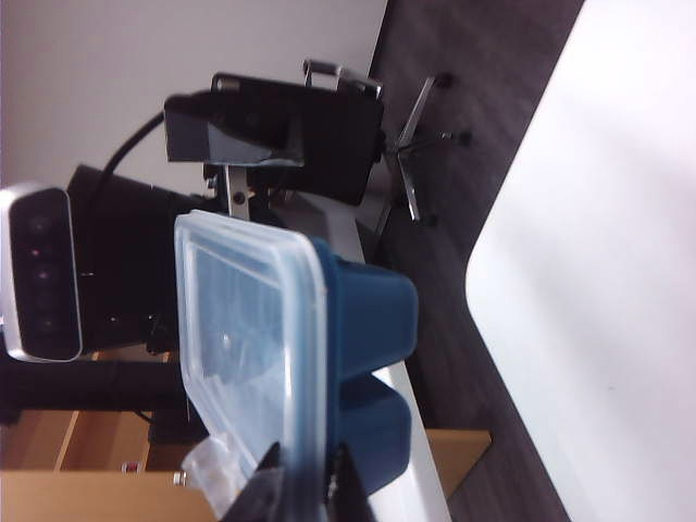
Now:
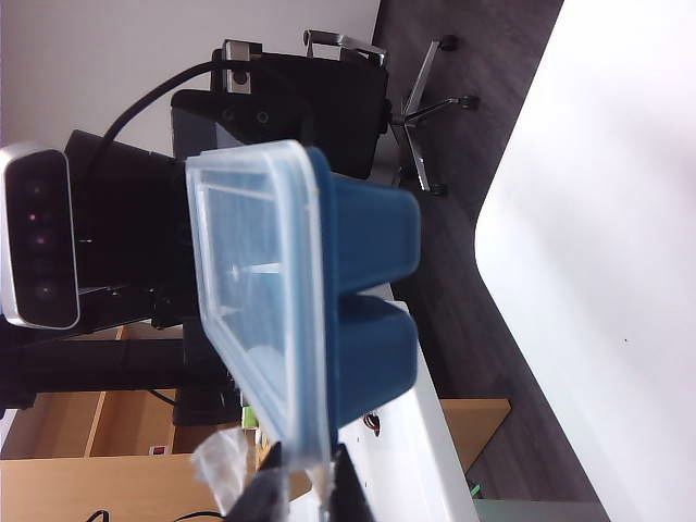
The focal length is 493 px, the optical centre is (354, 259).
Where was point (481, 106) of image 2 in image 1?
[472, 142]
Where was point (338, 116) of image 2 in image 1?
[334, 144]
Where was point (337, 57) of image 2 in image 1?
[335, 87]
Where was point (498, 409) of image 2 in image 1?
[479, 441]
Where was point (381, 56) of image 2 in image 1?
[377, 88]
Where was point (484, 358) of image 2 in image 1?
[467, 389]
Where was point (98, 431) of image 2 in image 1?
[70, 446]
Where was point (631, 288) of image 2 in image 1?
[612, 342]
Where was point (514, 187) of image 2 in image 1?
[506, 236]
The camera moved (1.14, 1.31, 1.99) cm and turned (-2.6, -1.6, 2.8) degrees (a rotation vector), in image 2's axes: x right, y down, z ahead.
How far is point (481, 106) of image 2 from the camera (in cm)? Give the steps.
Same point in image 1: (472, 142)
Lens distortion: small
With the camera's turn undone = (472, 142) rotated by (2.6, 1.6, -2.8) degrees = (482, 111)
Parallax in y = 111 - 106 = 5 px, too small to triangulate
Depth by eye ≈ 189.5 cm
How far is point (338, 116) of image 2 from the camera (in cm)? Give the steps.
Same point in image 1: (334, 144)
Lens distortion: small
With the camera's turn undone = (334, 144) rotated by (2.6, 1.6, -2.8) degrees = (341, 121)
Parallax in y = 121 - 116 = 5 px, too small to triangulate
Depth by eye ≈ 194.5 cm
